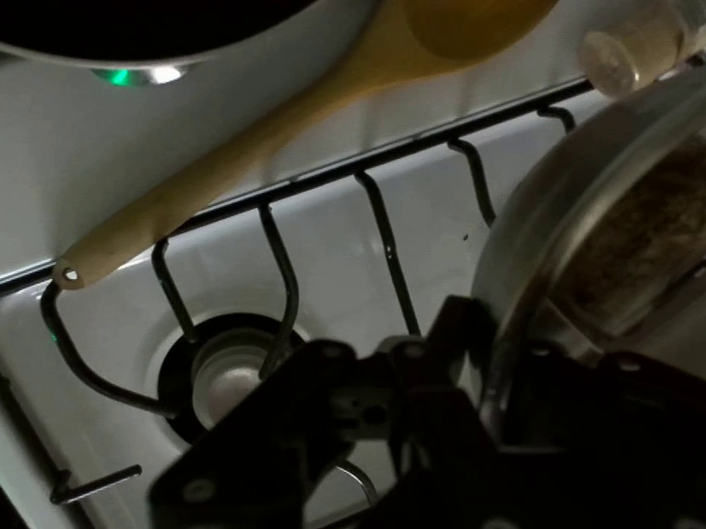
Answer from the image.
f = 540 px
Distance of the spot at pixel (8, 275) from the lens? [cm] No need to be exact.
Approx. 28 centimetres.
need distance the spot at pixel (168, 222) to the spot at pixel (693, 261)
[cm] No need to be exact.
Approx. 23 centimetres.
Quick one: the spot at pixel (176, 327) or the spot at pixel (168, 222), which is farther out from the camera?
The spot at pixel (176, 327).
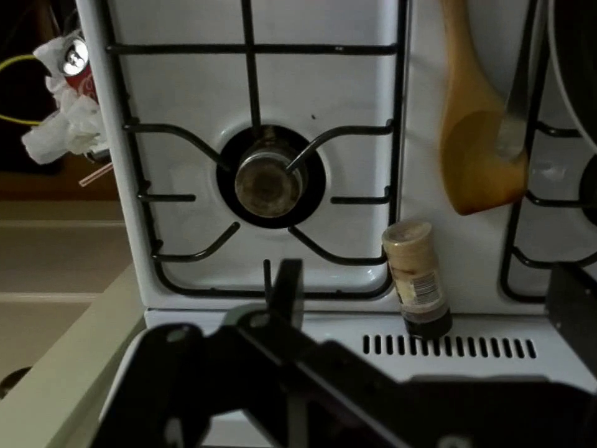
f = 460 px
Distance of the spot at pixel (58, 428) from the lens? [cm] No need to be exact.
Approx. 49 centimetres.
need distance the spot at pixel (331, 234) to the spot at pixel (50, 119)
[cm] No need to be exact.
Approx. 46 centimetres.
Quick one: the spot at pixel (64, 248) or the spot at pixel (264, 50), which is farther out from the camera?
The spot at pixel (64, 248).
